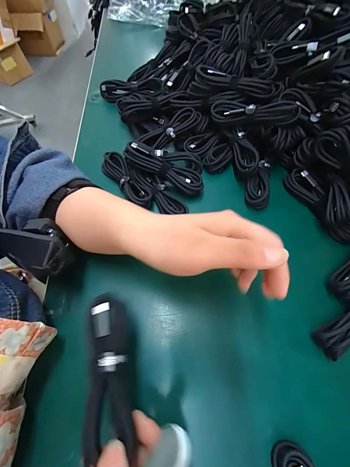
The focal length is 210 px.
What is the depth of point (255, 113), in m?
0.277
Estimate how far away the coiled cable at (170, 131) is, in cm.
31.9
